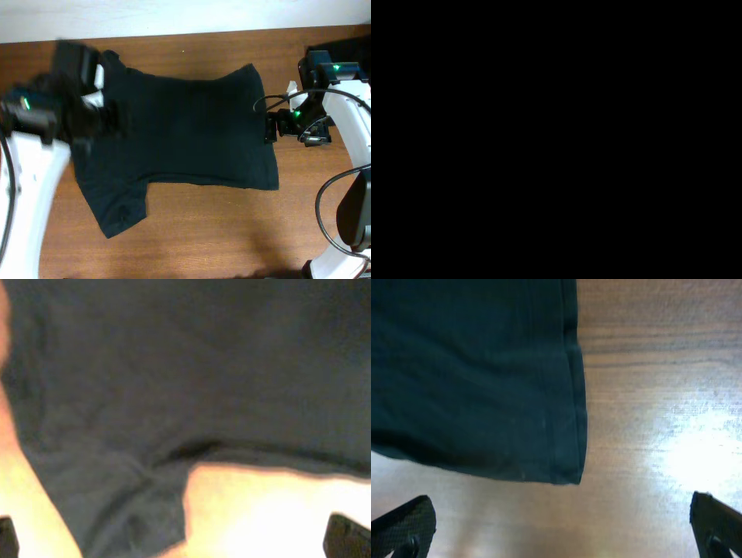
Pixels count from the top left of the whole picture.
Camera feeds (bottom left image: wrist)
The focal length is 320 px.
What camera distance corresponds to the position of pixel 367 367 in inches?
15.42

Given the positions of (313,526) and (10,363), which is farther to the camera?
(313,526)

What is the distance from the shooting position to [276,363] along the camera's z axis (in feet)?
1.243

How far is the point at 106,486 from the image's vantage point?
36.1 centimetres

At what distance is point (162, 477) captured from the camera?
14.48 inches

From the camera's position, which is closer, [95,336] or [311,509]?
[95,336]

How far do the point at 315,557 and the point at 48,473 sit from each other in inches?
13.41

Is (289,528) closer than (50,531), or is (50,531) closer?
(50,531)

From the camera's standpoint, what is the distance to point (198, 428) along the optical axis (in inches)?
14.62

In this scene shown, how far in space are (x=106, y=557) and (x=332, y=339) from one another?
371 mm

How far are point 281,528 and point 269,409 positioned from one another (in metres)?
0.146

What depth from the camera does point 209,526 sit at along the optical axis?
0.380 meters

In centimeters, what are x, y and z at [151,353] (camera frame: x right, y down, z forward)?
(-4.0, -7.3, 36.0)

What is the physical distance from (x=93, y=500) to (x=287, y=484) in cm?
23.2

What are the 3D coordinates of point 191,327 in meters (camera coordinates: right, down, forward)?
(0.007, -0.104, 0.364)

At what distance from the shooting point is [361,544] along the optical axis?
3.09 inches

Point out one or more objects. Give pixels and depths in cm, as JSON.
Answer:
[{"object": "shirt", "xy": [231, 359], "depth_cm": 37.2}]

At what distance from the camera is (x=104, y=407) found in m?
0.357
